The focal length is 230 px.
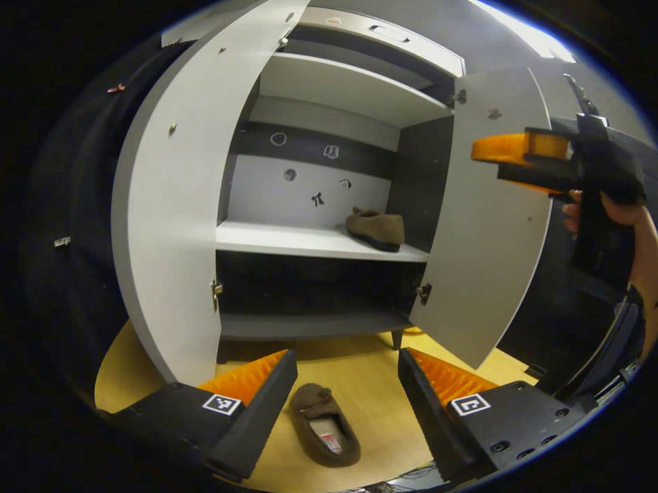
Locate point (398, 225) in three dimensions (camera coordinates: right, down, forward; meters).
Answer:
(0.143, -0.051, 0.441)

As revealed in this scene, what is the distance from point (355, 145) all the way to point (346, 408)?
780 millimetres

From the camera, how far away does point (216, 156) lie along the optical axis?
247 millimetres

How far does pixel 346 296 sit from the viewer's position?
24.05 inches

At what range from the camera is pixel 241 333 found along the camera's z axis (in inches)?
14.64

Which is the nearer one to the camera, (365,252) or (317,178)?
(365,252)

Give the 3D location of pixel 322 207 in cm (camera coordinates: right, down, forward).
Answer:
(-2.2, -13.5, 65.5)

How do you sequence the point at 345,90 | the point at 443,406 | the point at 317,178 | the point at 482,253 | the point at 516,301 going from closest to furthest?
1. the point at 443,406
2. the point at 516,301
3. the point at 482,253
4. the point at 345,90
5. the point at 317,178

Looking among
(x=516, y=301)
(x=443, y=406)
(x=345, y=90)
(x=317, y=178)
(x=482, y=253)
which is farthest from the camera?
(x=317, y=178)

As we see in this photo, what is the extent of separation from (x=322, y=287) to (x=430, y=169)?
48.7 cm

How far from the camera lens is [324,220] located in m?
0.67

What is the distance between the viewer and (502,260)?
295 mm

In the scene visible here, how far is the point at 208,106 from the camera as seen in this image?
15.2cm

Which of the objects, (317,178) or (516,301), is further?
(317,178)

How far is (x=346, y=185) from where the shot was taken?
25.78 inches

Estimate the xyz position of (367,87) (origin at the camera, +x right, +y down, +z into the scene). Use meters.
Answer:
(0.080, -0.446, 0.403)

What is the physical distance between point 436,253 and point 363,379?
1.227 feet

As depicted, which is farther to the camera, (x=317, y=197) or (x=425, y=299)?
(x=317, y=197)

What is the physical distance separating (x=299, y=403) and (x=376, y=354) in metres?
0.28

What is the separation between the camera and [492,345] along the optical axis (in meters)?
0.28

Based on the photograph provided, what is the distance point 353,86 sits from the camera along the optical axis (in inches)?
16.06

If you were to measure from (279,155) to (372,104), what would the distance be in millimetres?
315

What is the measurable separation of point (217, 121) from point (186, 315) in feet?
0.83
